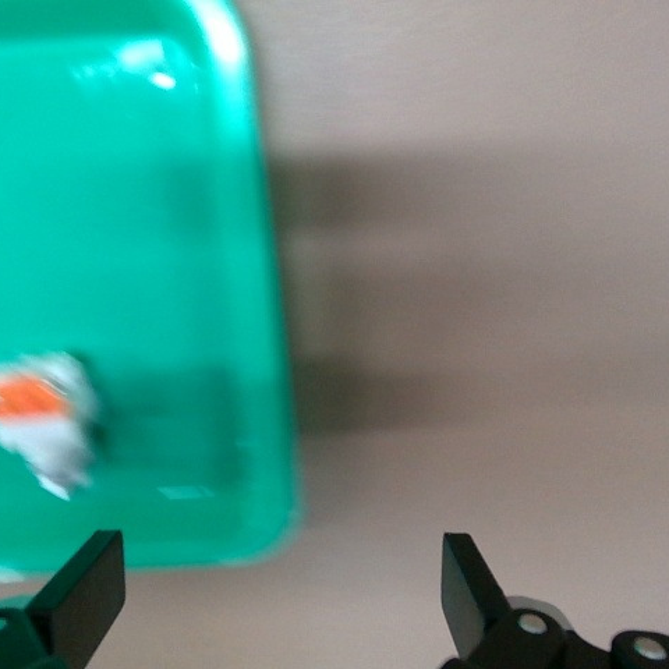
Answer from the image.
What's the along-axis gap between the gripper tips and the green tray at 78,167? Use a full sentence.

Measured along the approach axis, the fingertips are short of the green tray at 78,167 by 70 mm.

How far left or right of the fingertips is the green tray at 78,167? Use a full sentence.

In the left-right direction, the green tray at 78,167 is displaced from the claw by 90 mm to the left.

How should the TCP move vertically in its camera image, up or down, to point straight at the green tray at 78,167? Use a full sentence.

In image space, the end effector points at the green tray at 78,167 after moving up.

